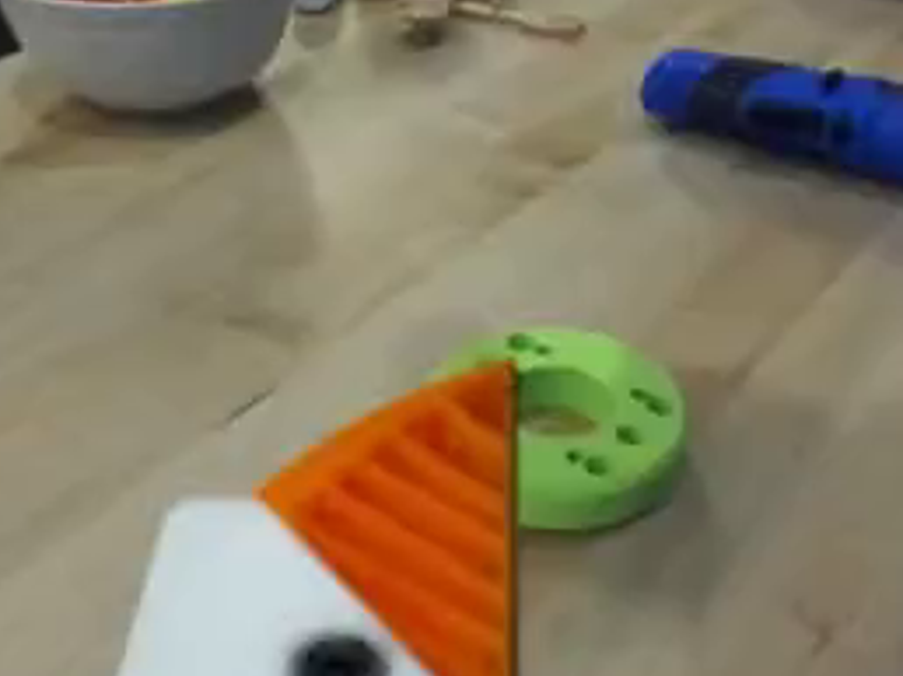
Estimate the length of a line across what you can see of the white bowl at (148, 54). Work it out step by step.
True span ≈ 13.3 cm
Edges: (1, 5), (288, 5)
Span in the image = 288 − 1 = 287 px
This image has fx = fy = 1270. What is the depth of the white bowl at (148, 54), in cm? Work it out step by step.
Distance = focal length × true span ÷ span in the image = 1270 × 13.3 ÷ 287 = 58.9 cm
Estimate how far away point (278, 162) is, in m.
0.604
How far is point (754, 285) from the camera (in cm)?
52.4
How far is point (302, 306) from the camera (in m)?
0.509
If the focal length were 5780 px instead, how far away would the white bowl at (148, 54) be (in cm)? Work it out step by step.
Distance = focal length × true span ÷ span in the image = 5780 × 13.3 ÷ 287 = 267.9 cm
